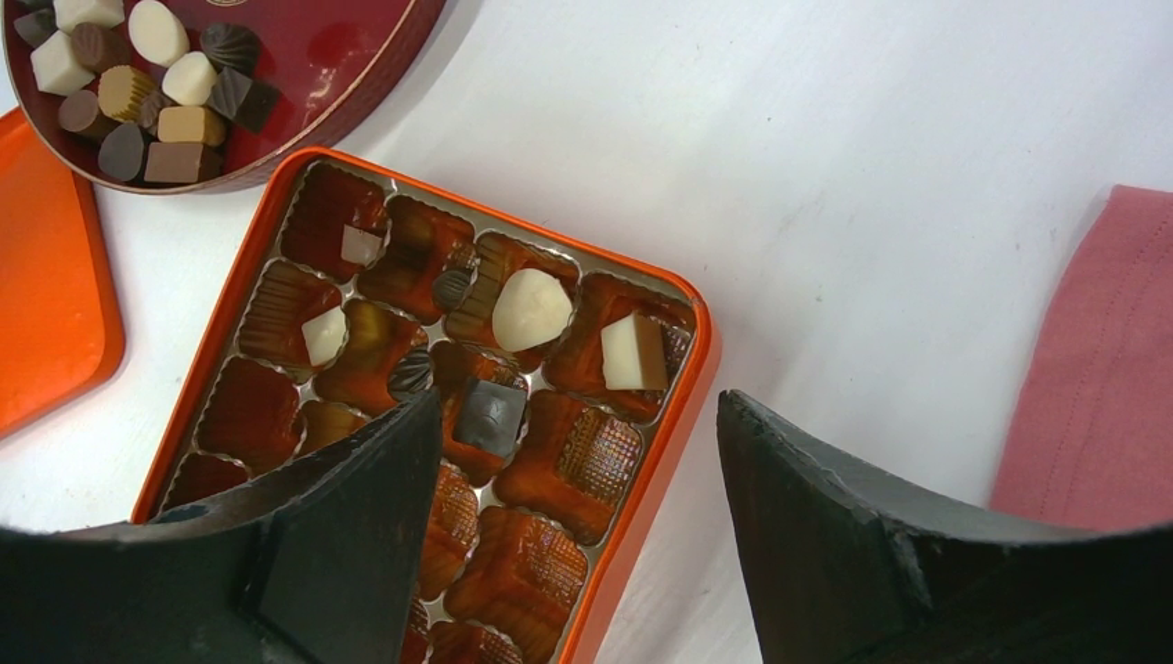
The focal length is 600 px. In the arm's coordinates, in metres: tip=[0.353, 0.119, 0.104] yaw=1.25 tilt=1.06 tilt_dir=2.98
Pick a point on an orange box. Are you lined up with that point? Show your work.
Orange box: pixel (601, 476)
Spot straight below the gripper: (626, 407)
Error right in the picture ≈ -0.015 m
Error up in the picture ≈ -0.026 m
Picture right, in the arm's axes = (cos(yaw), sin(yaw)) = (cos(1.25), sin(1.25)) = (0.315, 0.949)
Picture up, in the arm's axes = (-sin(yaw), cos(yaw)) = (-0.949, 0.315)
Move = error right × picture right + error up × picture up = -0.015 × (0.315, 0.949) + (-0.026) × (-0.949, 0.315) = (0.020, -0.022) m
New position = tip + move = (0.353, 0.119) + (0.020, -0.022) = (0.373, 0.097) m
Distance to move = √(0.020² + (-0.022)²) = 0.030 m
Lined up (within 0.02 m)? 0.030 ≥ 0.02, so no
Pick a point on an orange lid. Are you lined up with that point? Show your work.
Orange lid: pixel (62, 342)
Spot straight below the gripper: (626, 407)
Error right in the picture ≈ -0.329 m
Error up in the picture ≈ 0.040 m
Picture right, in the arm's axes = (cos(yaw), sin(yaw)) = (cos(1.25), sin(1.25)) = (0.315, 0.949)
Picture up, in the arm's axes = (-sin(yaw), cos(yaw)) = (-0.949, 0.315)
Move = error right × picture right + error up × picture up = -0.329 × (0.315, 0.949) + 0.040 × (-0.949, 0.315) = (-0.142, -0.300) m
New position = tip + move = (0.353, 0.119) + (-0.142, -0.300) = (0.211, -0.181) m
Distance to move = √((-0.142)² + (-0.300)²) = 0.332 m
Lined up (within 0.02 m)? 0.332 ≥ 0.02, so no
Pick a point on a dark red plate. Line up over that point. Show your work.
Dark red plate: pixel (343, 44)
Spot straight below the gripper: (626, 407)
Error right in the picture ≈ -0.150 m
Error up in the picture ≈ 0.184 m
Picture right, in the arm's axes = (cos(yaw), sin(yaw)) = (cos(1.25), sin(1.25)) = (0.315, 0.949)
Picture up, in the arm's axes = (-sin(yaw), cos(yaw)) = (-0.949, 0.315)
Move = error right × picture right + error up × picture up = -0.150 × (0.315, 0.949) + 0.184 × (-0.949, 0.315) = (-0.222, -0.084) m
New position = tip + move = (0.353, 0.119) + (-0.222, -0.084) = (0.131, 0.035) m
Distance to move = √((-0.222)² + (-0.084)²) = 0.237 m
Lined up already (within 0.02 m)? 0.237 ≥ 0.02, so no
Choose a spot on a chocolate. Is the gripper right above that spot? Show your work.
Chocolate: pixel (242, 100)
Spot straight below the gripper: (626, 407)
Error right in the picture ≈ -0.196 m
Error up in the picture ≈ 0.154 m
Picture right, in the arm's axes = (cos(yaw), sin(yaw)) = (cos(1.25), sin(1.25)) = (0.315, 0.949)
Picture up, in the arm's axes = (-sin(yaw), cos(yaw)) = (-0.949, 0.315)
Move = error right × picture right + error up × picture up = -0.196 × (0.315, 0.949) + 0.154 × (-0.949, 0.315) = (-0.208, -0.137) m
New position = tip + move = (0.353, 0.119) + (-0.208, -0.137) = (0.145, -0.018) m
Distance to move = √((-0.208)² + (-0.137)²) = 0.249 m
Lined up (within 0.02 m)? 0.249 ≥ 0.02, so no
